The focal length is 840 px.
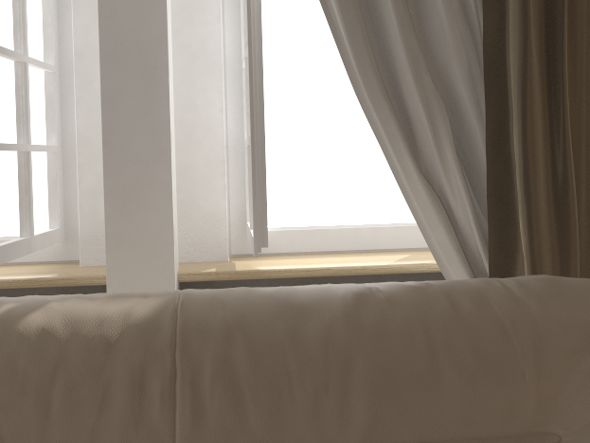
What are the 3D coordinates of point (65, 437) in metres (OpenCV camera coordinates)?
(-0.37, 0.35, 1.37)

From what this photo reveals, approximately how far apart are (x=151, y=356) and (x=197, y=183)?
1452mm

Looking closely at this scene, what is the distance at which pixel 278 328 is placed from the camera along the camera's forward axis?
149 cm

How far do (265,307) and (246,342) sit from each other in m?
0.10

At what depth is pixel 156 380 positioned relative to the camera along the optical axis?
55.3 inches

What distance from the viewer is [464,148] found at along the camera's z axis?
2.23 meters

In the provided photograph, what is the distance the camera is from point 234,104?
2937mm

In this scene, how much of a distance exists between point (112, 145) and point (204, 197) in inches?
18.9

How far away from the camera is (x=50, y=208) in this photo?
9.40 ft

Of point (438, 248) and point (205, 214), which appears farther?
point (205, 214)

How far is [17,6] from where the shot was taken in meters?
2.51

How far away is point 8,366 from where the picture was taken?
1.41 m

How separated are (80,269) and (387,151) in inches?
45.3

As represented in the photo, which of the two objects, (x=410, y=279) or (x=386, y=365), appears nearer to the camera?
(x=386, y=365)

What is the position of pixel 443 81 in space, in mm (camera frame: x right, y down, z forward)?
(390, -367, 2192)

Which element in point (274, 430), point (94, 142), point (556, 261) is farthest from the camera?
point (94, 142)

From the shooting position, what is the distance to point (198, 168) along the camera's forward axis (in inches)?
112

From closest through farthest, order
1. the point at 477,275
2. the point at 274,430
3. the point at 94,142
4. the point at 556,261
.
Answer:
1. the point at 274,430
2. the point at 556,261
3. the point at 477,275
4. the point at 94,142

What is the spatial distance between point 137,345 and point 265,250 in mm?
1551

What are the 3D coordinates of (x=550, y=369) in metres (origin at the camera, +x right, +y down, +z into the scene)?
(0.44, 0.25, 1.46)

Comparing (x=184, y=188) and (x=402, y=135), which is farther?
(x=184, y=188)

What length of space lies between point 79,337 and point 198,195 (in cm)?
141

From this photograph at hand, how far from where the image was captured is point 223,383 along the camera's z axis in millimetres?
1408
